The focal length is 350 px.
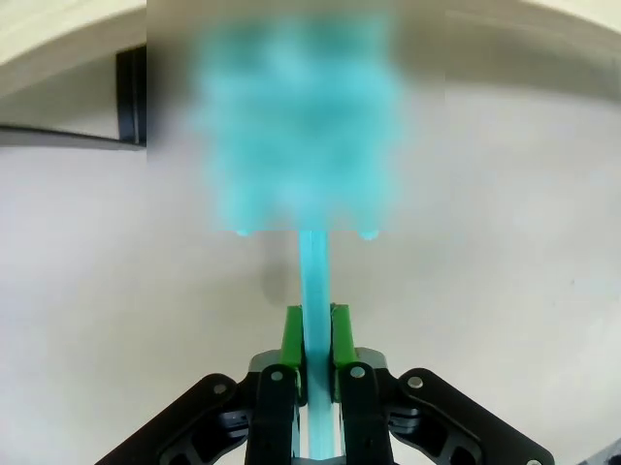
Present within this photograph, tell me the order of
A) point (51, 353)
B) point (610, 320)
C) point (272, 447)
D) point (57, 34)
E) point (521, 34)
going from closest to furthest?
1. point (272, 447)
2. point (57, 34)
3. point (521, 34)
4. point (51, 353)
5. point (610, 320)

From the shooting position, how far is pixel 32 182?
0.182 meters

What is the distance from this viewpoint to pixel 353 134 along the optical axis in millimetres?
97

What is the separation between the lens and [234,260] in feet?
0.669

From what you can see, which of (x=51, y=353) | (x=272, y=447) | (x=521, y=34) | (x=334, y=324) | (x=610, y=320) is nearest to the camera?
(x=272, y=447)

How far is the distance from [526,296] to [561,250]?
0.151ft

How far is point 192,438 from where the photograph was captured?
8.2 cm

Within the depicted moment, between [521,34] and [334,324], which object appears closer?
[334,324]

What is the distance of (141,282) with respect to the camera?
0.203 metres

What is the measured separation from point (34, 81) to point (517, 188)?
33.6 centimetres

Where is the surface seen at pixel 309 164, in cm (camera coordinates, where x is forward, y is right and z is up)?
(9.7, -0.1, 2.1)

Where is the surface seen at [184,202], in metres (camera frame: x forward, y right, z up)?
(0.195, -0.073, 0.020)

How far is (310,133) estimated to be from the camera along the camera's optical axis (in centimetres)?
9.5

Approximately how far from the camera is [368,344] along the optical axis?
0.730ft

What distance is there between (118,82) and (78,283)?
132 mm

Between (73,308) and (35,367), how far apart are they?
84 millimetres

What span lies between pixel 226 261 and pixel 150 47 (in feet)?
0.453

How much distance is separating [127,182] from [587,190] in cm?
32.5

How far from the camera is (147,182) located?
0.190 m

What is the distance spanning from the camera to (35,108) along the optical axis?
172 mm

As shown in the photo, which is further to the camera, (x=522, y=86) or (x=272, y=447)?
(x=522, y=86)

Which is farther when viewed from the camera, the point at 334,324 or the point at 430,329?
the point at 430,329

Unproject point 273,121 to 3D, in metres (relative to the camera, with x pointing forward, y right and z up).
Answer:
(0.093, -0.010, 0.032)
